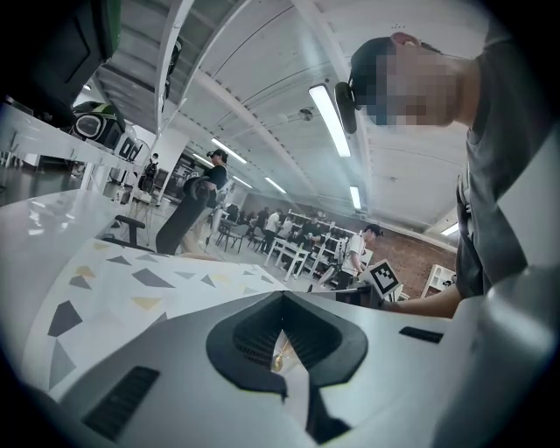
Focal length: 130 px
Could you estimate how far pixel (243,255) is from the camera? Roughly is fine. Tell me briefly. The z-distance from the camera to pixel (243,255) is 327 centimetres.
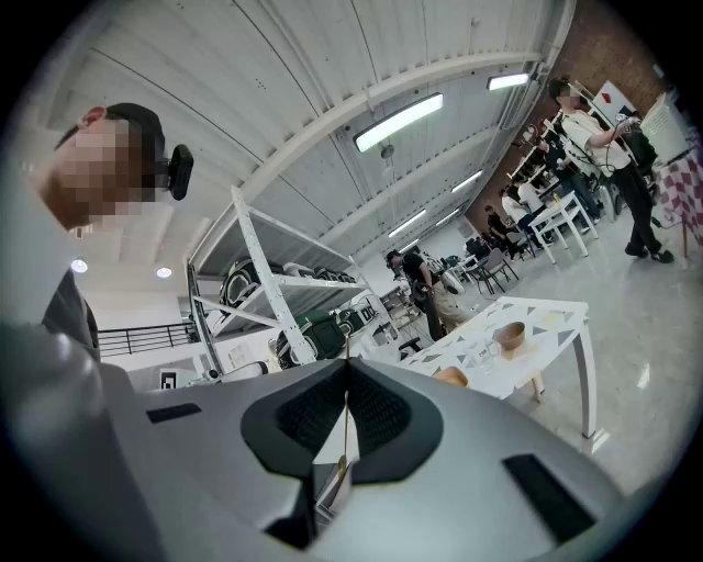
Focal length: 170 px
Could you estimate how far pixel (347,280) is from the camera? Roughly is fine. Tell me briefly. The z-distance from the camera to pixel (347,280) is 184 centimetres.
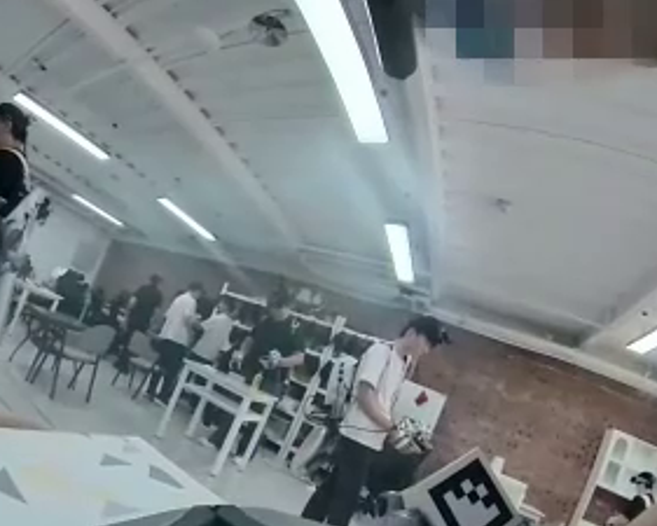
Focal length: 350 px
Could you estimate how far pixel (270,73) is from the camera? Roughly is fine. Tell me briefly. The z-distance from the camera to pixel (270,73) is 245 centimetres.
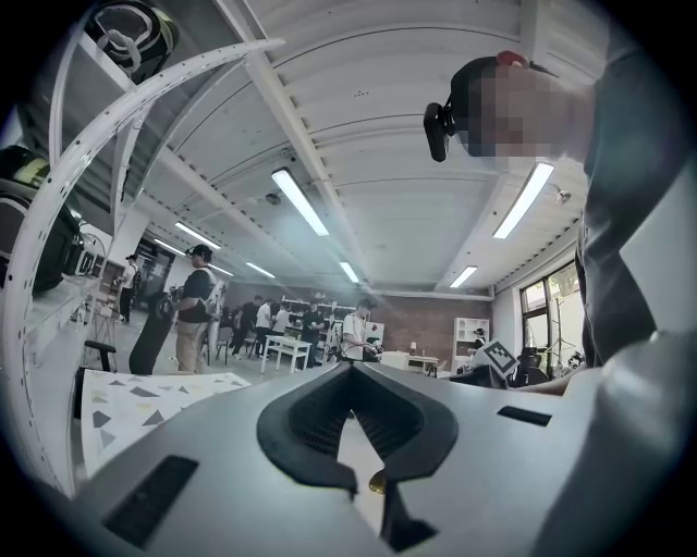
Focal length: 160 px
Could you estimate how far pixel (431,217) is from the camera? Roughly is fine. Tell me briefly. The z-distance from the camera to pixel (431,217) is 221 centimetres.
